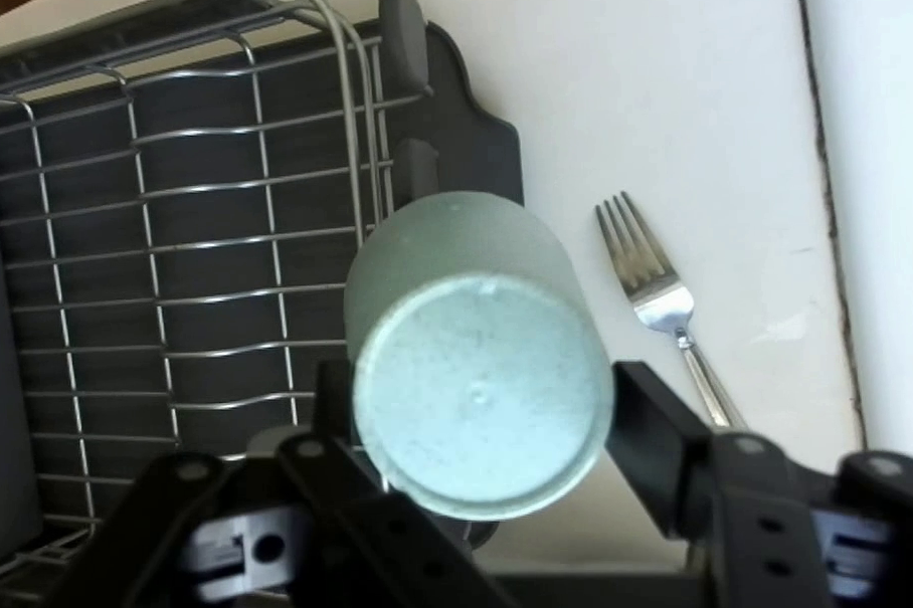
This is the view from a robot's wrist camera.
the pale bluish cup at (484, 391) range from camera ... 15.5 centimetres
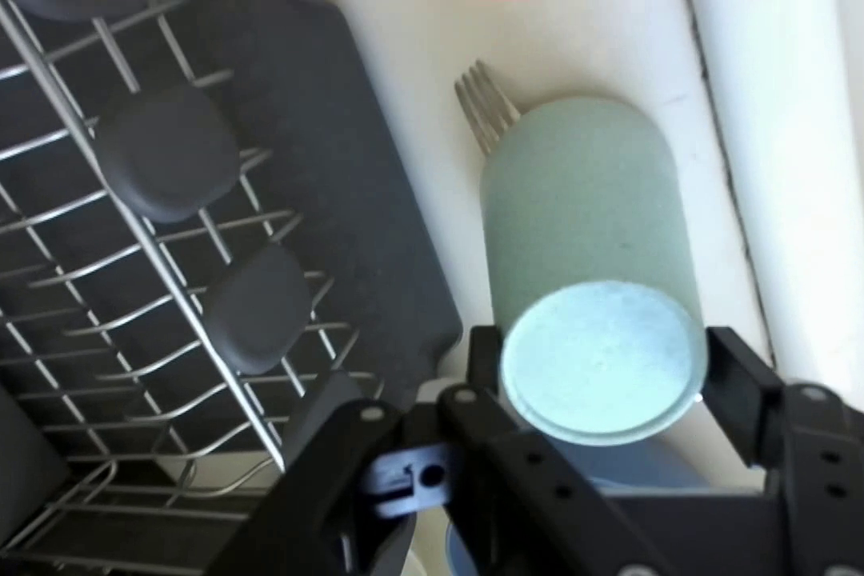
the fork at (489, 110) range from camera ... 26.9 centimetres
